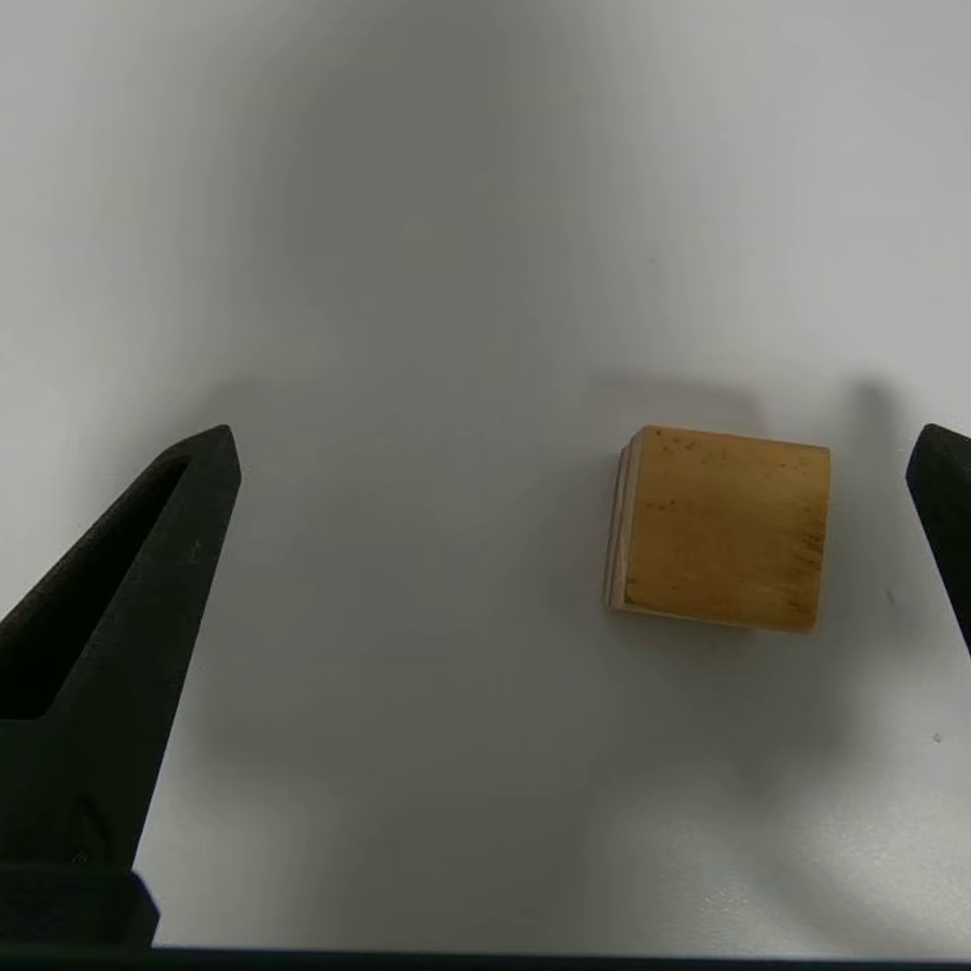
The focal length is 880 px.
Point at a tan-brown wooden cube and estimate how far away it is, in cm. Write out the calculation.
Position in the image: (720, 530)
Edges: (707, 624), (731, 435)
Size in the image = √((731 − 707)² + (624 − 435)²) = 191 px
True size ≈ 2.7 cm
Distance = focal length × true size / size in the image = 880 × 2.7 / 191 = 12.4 cm
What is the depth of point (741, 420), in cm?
15.8
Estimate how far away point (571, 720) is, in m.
0.14
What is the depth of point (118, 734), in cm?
8.6
